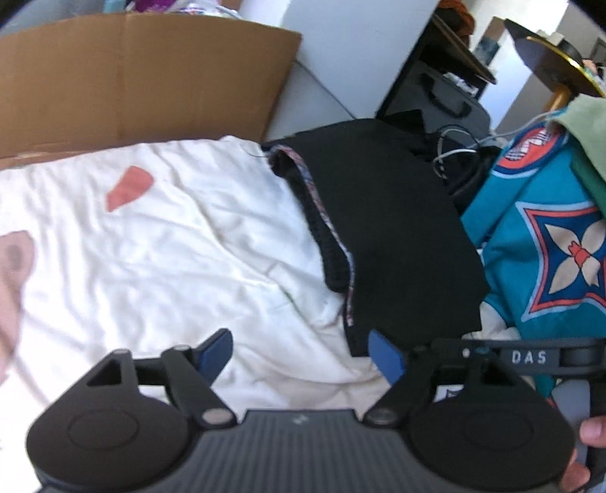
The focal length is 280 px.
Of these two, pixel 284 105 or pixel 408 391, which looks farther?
pixel 284 105

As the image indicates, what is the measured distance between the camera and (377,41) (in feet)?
1.12

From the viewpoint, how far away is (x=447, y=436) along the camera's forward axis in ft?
0.15

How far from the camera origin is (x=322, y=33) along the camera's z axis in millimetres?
319

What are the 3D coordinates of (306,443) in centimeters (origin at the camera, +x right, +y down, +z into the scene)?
(0.1, 3.7, 5.0)

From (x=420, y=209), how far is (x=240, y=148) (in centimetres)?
25.3

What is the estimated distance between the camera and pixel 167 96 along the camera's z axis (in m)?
0.31

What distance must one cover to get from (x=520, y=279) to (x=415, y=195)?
0.670 feet

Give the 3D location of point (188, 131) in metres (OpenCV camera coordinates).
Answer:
(-0.177, -0.210, 0.374)

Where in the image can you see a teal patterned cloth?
(549, 247)

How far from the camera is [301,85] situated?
0.38 m

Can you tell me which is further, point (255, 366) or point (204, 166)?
point (204, 166)

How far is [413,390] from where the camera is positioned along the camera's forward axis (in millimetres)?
67

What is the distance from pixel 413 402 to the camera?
61mm

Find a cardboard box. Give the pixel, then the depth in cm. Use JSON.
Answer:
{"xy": [132, 83], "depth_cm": 27.4}

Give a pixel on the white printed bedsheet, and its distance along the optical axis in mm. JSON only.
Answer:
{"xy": [151, 247], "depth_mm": 238}

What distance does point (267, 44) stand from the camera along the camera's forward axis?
283mm

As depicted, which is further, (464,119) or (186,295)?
(464,119)

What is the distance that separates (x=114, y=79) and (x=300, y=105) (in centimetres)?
30.1

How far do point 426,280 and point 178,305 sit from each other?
0.790 feet

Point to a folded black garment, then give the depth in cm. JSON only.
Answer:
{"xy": [394, 235], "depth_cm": 26.5}
